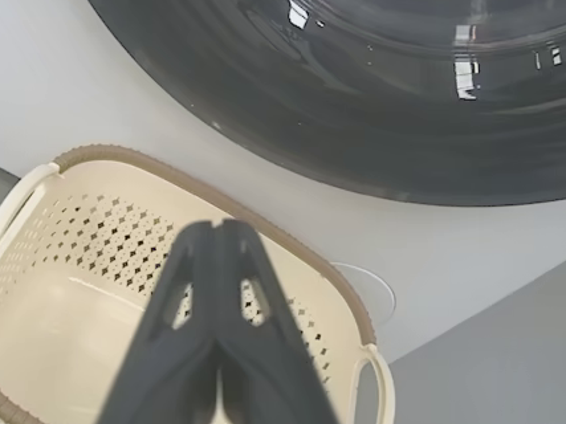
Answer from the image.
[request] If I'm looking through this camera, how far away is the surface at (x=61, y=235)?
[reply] Estimated at 52.1 centimeters.
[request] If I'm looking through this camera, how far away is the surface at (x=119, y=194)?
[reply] Estimated at 50.6 centimeters.
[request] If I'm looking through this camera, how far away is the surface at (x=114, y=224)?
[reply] Estimated at 52.8 centimeters.
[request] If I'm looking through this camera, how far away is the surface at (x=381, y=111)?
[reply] Estimated at 40.8 centimeters.
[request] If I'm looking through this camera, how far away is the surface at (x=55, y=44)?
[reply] Estimated at 44.2 centimeters.
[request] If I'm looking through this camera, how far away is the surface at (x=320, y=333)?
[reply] Estimated at 54.6 centimeters.
